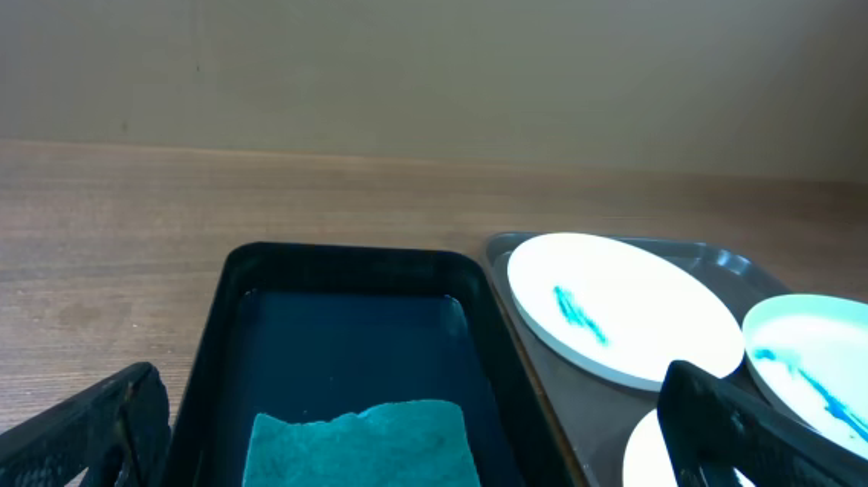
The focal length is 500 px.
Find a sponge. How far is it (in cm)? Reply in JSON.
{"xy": [359, 446], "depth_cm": 24.1}
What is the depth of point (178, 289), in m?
0.368
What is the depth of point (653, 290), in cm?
44.5
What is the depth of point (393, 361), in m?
0.334
